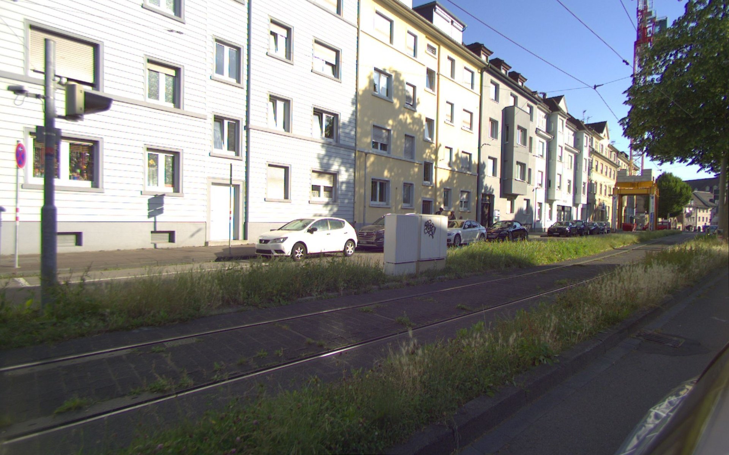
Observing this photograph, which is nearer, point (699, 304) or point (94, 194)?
point (699, 304)

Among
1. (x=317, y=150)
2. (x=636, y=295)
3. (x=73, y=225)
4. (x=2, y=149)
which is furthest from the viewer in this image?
(x=317, y=150)

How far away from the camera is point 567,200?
48.4 m

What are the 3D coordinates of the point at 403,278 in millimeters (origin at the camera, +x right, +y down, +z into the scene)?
(978, 1185, 8315)

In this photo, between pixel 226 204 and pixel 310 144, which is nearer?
pixel 226 204

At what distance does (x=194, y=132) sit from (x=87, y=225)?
4.64 metres

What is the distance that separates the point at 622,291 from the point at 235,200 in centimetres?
1348

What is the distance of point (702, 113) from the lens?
1879cm

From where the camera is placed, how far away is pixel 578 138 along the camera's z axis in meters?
51.5

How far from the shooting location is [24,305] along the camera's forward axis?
4753 mm

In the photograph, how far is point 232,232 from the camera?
15632 millimetres

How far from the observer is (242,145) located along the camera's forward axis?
1551cm

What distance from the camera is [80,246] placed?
38.0ft

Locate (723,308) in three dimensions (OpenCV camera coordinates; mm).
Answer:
(6449, 1462, 6676)

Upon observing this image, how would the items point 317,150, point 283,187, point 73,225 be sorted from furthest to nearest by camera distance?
point 317,150
point 283,187
point 73,225

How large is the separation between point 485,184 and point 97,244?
27220 millimetres

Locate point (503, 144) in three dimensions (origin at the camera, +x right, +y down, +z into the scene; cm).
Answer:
(1280, -676, 3357)

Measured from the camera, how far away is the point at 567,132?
4456cm

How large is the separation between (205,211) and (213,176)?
53.7 inches

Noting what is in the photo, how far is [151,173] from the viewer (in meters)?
13.2

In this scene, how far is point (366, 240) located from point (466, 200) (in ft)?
54.9

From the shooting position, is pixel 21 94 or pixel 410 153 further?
pixel 410 153

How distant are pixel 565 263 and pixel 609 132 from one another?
66.1 m
